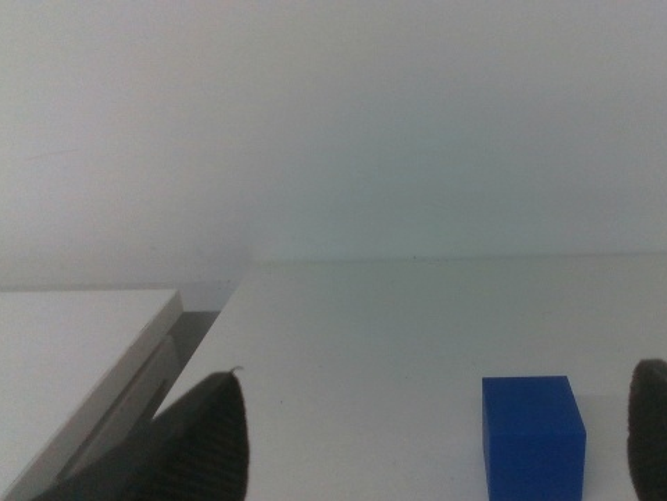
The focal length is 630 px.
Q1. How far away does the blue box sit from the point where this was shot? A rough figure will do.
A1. 316 millimeters.

